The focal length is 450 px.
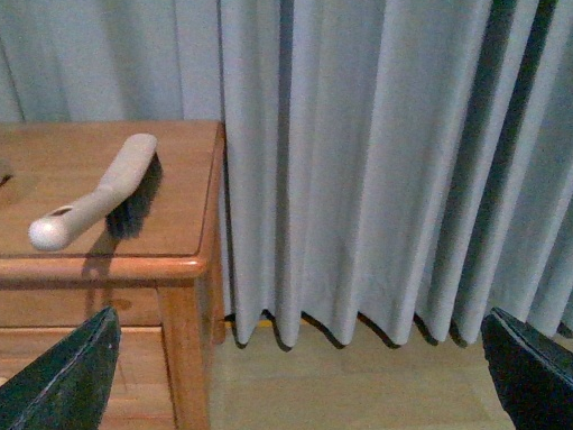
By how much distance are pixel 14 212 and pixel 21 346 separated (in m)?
0.145

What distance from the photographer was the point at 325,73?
0.737 metres

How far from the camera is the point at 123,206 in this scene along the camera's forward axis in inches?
18.31

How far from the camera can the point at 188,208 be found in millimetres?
493

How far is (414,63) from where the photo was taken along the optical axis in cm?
73.6

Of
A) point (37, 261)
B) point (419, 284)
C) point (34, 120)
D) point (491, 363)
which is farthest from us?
point (419, 284)

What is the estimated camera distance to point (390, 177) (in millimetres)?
832

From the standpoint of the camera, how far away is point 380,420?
2.776ft

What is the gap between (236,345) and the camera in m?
1.006

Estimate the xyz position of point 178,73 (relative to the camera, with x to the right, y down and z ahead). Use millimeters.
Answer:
(-177, -232, 729)

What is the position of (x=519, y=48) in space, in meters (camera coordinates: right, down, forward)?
(0.350, -0.250, 0.692)

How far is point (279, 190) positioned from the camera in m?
0.822

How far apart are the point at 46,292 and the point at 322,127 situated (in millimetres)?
521

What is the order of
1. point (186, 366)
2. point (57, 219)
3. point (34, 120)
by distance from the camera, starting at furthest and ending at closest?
point (34, 120) → point (186, 366) → point (57, 219)

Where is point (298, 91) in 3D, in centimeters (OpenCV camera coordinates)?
(1.9, -19.4, 70.8)

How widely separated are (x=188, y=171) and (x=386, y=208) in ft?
1.412

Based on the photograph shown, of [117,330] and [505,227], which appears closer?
[117,330]

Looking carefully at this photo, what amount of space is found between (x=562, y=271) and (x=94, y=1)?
99.5 centimetres

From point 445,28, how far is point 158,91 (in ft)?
1.534

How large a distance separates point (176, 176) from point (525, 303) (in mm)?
791

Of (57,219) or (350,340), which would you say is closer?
(57,219)

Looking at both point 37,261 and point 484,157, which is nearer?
point 37,261

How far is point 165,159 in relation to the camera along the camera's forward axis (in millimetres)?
611
